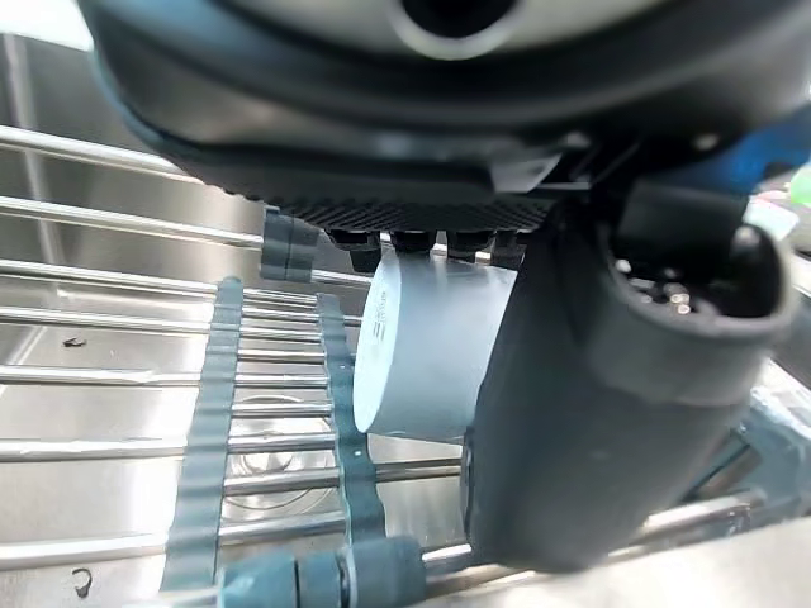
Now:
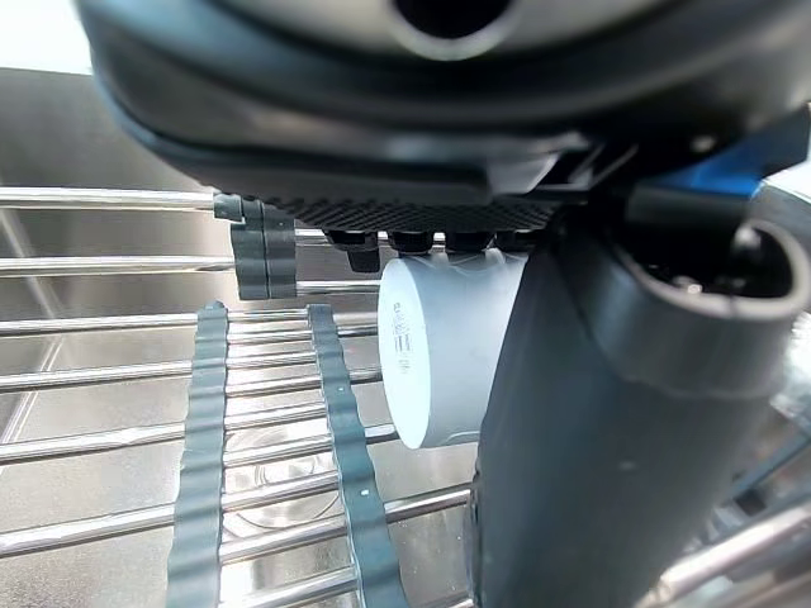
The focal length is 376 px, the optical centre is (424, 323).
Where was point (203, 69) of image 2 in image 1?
on the gripper
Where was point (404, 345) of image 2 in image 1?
moved
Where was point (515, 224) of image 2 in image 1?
[517, 224]
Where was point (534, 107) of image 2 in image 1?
on the gripper
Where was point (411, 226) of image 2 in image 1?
on the gripper
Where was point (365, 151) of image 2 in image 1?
on the gripper
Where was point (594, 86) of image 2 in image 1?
on the gripper
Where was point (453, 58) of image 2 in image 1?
on the gripper
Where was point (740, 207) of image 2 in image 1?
on the gripper
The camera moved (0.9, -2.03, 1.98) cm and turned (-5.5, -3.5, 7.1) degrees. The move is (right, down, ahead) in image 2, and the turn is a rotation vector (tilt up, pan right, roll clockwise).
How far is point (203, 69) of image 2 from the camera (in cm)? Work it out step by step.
In image 1: it moves with the camera, so can't triangulate
Estimated depth ≈ 3.9 cm
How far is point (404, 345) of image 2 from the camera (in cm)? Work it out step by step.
In image 1: it moved, so can't triangulate
Estimated depth ≈ 10.8 cm
